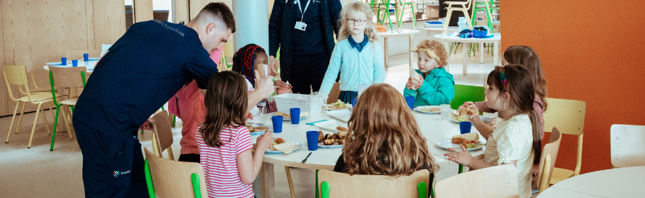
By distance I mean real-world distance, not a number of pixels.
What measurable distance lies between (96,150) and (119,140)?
100mm

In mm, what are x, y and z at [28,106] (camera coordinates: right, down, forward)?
(-3768, 92, 6665)

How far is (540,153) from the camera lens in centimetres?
231

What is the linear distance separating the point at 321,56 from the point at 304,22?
308 mm

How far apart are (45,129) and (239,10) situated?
10.5 feet

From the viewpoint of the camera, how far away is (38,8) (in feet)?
21.4

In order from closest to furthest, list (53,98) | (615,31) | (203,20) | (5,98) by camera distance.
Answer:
1. (203,20)
2. (615,31)
3. (53,98)
4. (5,98)

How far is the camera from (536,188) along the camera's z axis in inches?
94.3

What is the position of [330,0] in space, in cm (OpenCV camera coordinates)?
(6, -79, 422)

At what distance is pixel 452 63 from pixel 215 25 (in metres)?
8.84

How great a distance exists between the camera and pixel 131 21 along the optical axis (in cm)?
767

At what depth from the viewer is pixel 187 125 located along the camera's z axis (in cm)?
259

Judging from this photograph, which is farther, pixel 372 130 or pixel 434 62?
pixel 434 62

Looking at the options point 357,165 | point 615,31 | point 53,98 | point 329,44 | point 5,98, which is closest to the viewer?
point 357,165

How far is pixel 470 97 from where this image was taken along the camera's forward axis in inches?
140

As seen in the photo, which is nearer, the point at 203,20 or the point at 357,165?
the point at 357,165

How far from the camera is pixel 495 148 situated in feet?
7.11

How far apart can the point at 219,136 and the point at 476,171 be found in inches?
37.4

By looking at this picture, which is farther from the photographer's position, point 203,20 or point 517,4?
point 517,4

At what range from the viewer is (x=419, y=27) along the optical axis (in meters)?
11.1

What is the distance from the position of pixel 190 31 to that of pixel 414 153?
3.44ft

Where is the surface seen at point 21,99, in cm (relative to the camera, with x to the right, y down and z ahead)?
(-309, 0, 534)

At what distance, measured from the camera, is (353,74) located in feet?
12.2
